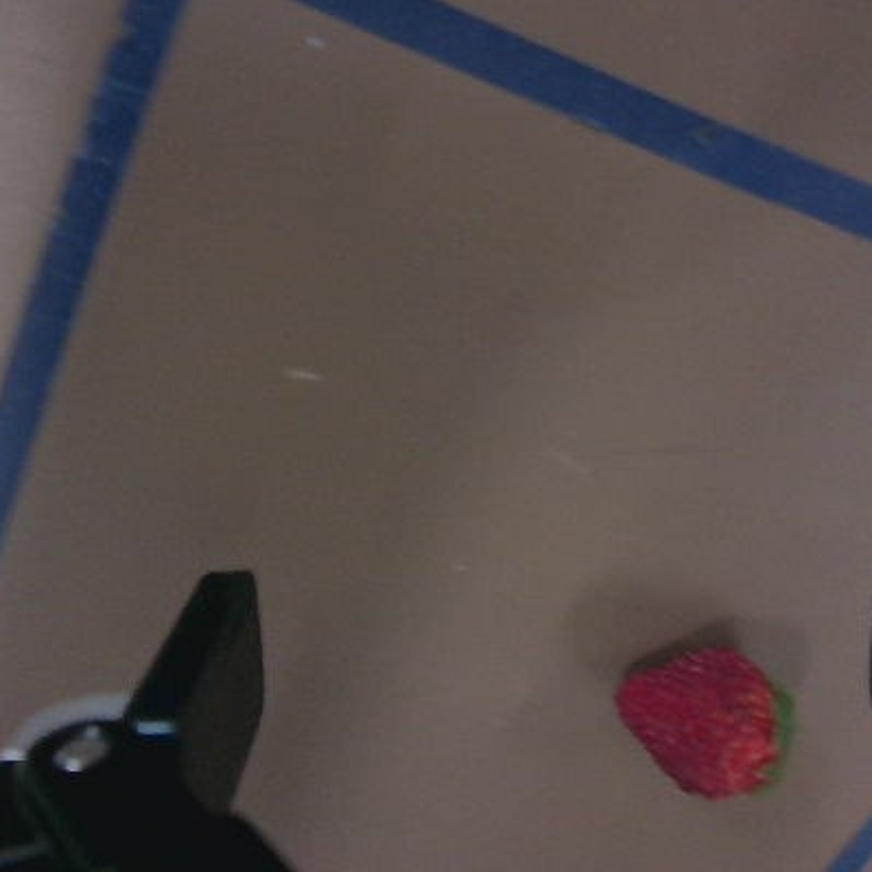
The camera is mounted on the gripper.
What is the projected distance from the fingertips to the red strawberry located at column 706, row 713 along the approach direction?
It's 5.2cm.
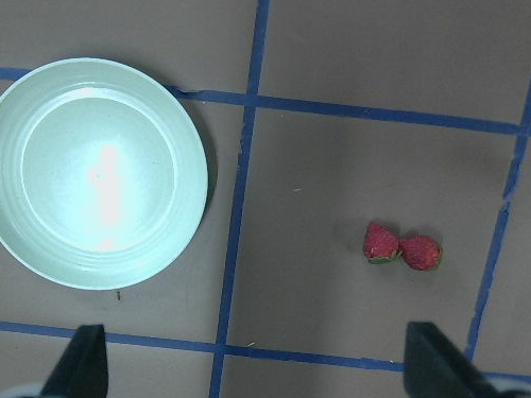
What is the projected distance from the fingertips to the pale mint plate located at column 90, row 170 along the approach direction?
It's 28.7cm.
